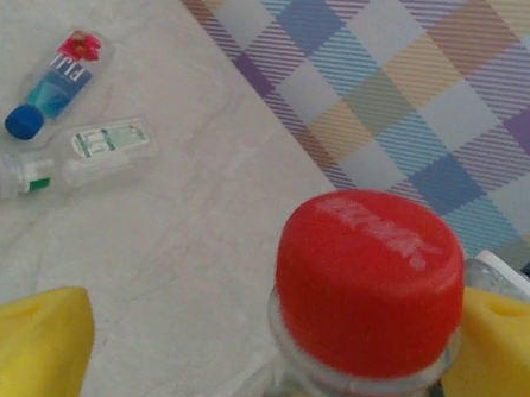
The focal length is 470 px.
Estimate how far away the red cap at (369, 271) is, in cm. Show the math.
Actual size ≈ 2.9 cm
Edge pixels: (366, 377), (372, 192)
Size in the image = √((372 − 366)² + (377 − 192)²) = 185 px
Distance = focal length × actual size ÷ size in the image = 470 × 2.9 ÷ 185 = 7.4 cm
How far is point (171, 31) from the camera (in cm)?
72.0
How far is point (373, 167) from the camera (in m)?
0.811
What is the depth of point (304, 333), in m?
0.072
